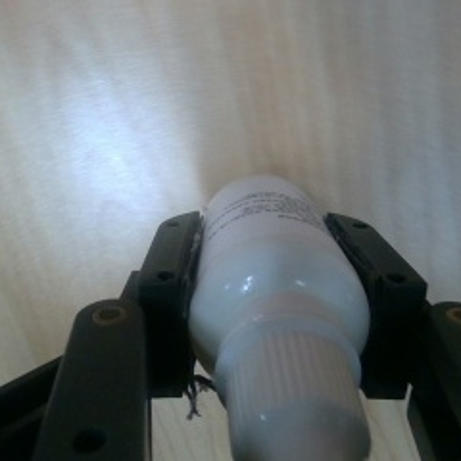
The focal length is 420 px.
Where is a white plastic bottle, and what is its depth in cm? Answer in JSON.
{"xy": [279, 310], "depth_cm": 6.6}
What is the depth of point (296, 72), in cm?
11.4
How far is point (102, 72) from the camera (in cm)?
11.6
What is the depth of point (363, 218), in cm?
12.6
